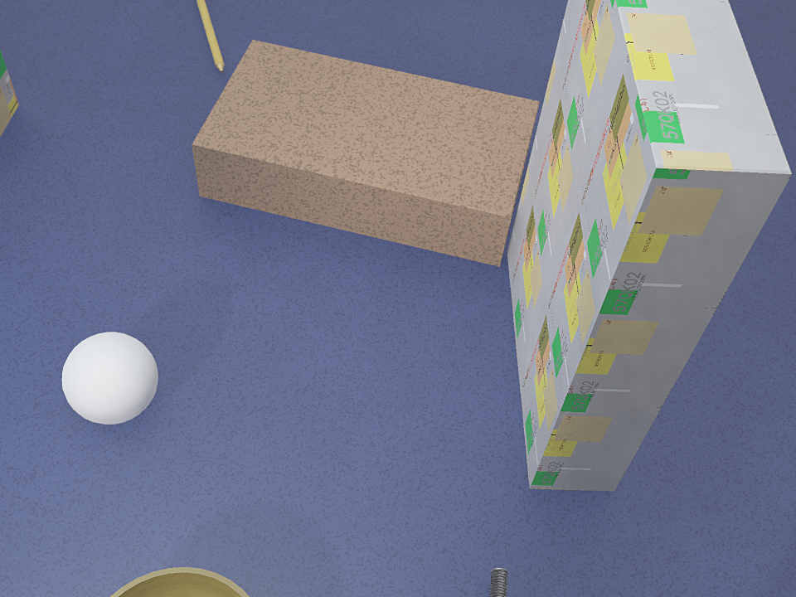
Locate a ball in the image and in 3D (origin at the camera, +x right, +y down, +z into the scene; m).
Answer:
(109, 378), at (-0.170, 0.047, 0.544)

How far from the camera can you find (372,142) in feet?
2.22

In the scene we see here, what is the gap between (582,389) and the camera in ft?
1.58

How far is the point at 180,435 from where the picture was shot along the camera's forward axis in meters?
0.58

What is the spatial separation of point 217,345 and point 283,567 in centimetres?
16.3

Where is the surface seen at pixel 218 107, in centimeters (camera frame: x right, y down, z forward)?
(-13.4, -14.2, 68.8)

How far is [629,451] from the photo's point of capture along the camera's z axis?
0.54 metres

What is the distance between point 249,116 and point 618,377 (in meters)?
0.35

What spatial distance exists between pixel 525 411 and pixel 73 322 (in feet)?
1.02

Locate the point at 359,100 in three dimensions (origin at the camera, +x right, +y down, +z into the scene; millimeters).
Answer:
(-29, -150, 703)

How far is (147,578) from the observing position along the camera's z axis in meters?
0.49

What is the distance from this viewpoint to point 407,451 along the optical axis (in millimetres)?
585

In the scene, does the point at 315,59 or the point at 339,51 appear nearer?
the point at 315,59

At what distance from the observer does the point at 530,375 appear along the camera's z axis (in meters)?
0.58

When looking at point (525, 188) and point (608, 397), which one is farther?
point (525, 188)

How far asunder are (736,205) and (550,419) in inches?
7.47

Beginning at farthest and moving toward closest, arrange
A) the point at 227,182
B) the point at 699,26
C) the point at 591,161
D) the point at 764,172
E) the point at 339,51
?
the point at 339,51 → the point at 227,182 → the point at 591,161 → the point at 699,26 → the point at 764,172

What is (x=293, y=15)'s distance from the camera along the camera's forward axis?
0.85 metres
